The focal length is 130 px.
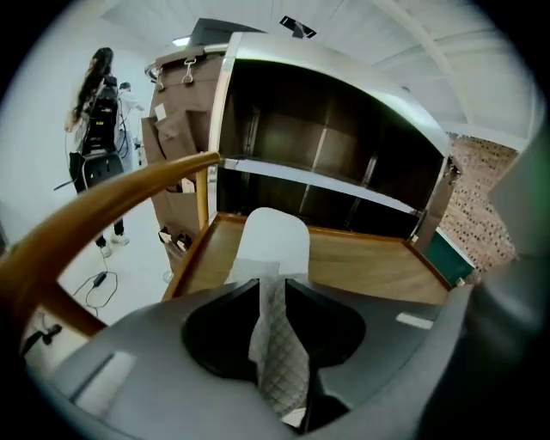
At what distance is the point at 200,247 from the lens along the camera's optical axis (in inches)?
7.80

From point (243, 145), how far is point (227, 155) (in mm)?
246

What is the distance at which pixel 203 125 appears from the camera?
23.1 centimetres

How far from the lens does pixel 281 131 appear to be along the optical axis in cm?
59.2

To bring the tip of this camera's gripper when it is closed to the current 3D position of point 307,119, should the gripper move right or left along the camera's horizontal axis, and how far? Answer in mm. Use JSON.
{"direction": "right", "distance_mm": 155}

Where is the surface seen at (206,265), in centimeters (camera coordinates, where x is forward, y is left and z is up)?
(17.9, 10.5, -7.1)

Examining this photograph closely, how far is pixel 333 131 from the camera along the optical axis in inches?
22.81

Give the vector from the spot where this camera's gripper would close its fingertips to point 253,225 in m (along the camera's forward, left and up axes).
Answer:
(0.099, 0.043, 0.042)

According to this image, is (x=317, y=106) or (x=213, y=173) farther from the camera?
(x=317, y=106)

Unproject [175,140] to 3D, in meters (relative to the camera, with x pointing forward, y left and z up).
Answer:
(0.220, 0.221, 0.174)

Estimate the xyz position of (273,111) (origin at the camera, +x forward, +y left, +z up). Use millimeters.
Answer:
(545, 8, 544)

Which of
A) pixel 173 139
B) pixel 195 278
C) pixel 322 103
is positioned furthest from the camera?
pixel 322 103

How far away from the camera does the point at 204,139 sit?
0.822ft

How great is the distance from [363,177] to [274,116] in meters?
0.625

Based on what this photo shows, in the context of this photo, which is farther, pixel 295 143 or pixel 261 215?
pixel 295 143

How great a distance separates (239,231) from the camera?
0.253 metres

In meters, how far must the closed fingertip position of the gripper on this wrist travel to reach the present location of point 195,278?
0.133

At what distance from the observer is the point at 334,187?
33.1 cm

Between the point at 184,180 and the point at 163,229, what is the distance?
27.3cm

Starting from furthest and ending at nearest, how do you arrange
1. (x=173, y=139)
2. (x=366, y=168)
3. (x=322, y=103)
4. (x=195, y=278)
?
(x=366, y=168) > (x=322, y=103) > (x=173, y=139) > (x=195, y=278)

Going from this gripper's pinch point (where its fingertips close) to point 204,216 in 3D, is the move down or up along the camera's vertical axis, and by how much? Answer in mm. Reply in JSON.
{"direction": "up", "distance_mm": 59}

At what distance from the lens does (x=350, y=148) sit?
2.031 feet

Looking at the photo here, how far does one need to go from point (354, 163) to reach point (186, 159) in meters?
0.818

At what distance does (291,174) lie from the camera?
0.316m

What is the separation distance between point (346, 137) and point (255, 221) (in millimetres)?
725

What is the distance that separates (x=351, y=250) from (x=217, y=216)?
31.2 cm

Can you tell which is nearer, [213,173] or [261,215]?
[261,215]
